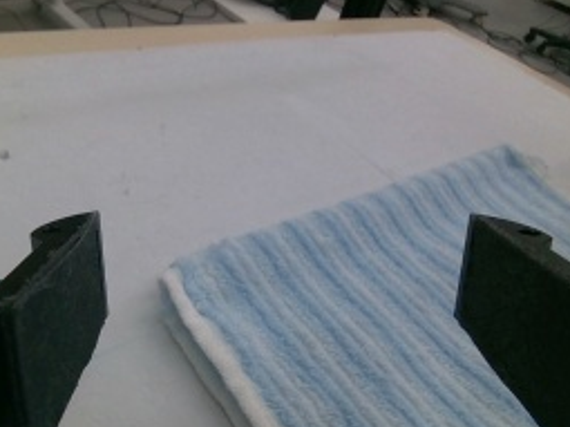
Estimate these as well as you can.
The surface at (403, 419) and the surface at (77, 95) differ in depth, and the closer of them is the surface at (403, 419).
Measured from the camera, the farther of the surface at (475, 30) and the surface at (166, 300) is the surface at (475, 30).
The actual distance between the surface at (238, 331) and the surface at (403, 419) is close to 2.5 inches.
